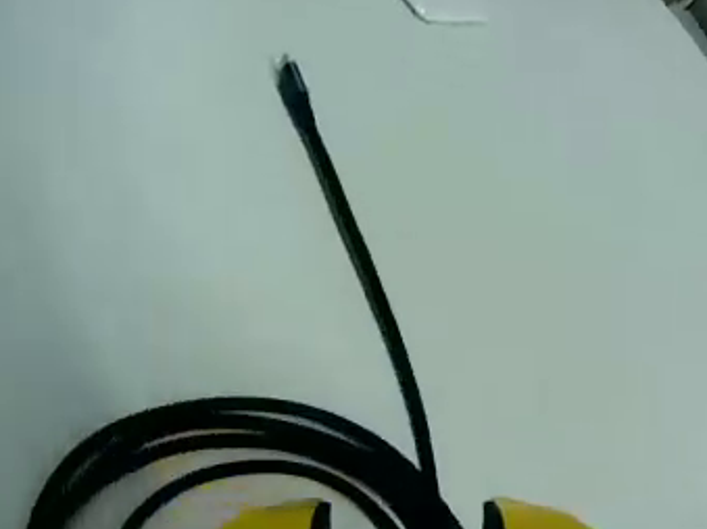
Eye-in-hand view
Please compute the straight-line distance between the point at <186, 434> and the point at <330, 192>. Give it in cm.

About 9.9 cm.

So how far away from us is the point at <537, 490> in this picture? Give it in cm.

About 15.0 cm.

the depth at the point at <290, 427>? Give it in cm.

About 12.6 cm.

What distance is the point at <186, 434> from the camera at? Give it in cm.

About 11.9 cm.

Depth ordering question: the point at <51, 492> in front of the point at <562, 213> relative to the camera?

Yes.

